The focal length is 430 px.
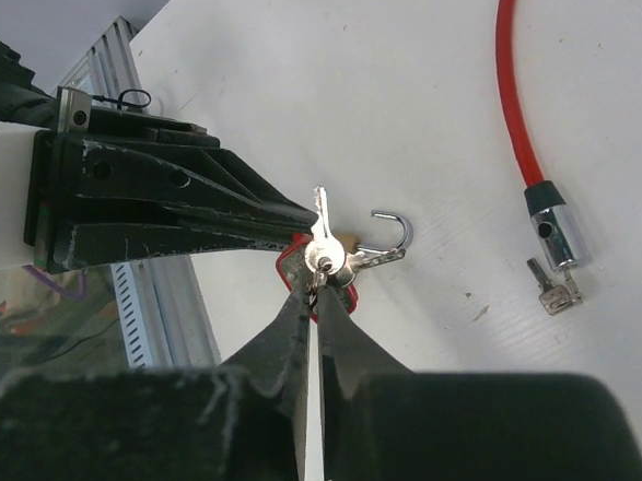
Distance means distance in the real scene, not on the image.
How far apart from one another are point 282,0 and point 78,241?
440 mm

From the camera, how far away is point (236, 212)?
0.671 ft

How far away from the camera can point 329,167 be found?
407 mm

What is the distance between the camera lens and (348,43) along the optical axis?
435 mm

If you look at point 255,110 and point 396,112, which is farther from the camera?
point 255,110

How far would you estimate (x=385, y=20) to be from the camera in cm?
42.0

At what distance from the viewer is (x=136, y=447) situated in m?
0.031

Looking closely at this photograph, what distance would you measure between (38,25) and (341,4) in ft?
1.704

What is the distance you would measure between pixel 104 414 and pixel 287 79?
0.474 m

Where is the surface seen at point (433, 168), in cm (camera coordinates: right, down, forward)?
(9.4, -6.0, 35.5)

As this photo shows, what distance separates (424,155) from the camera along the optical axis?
36.2 cm

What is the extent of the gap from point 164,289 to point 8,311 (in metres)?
0.482

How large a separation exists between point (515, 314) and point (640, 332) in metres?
0.071

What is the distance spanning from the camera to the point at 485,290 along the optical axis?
31.1 centimetres

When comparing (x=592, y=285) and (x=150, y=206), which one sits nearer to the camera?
(x=150, y=206)

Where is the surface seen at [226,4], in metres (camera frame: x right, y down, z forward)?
(-0.123, -0.309, 0.556)

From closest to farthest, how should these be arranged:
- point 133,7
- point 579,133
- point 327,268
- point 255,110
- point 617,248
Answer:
1. point 327,268
2. point 617,248
3. point 579,133
4. point 255,110
5. point 133,7

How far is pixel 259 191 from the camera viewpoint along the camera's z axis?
0.237 m

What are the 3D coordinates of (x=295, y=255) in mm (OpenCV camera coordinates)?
(-10, 6, 174)

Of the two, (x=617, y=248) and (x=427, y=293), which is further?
(x=427, y=293)

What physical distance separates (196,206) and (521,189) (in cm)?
24.0

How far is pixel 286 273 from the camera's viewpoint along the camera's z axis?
16.8 cm

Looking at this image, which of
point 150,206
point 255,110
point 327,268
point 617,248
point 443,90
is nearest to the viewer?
point 327,268
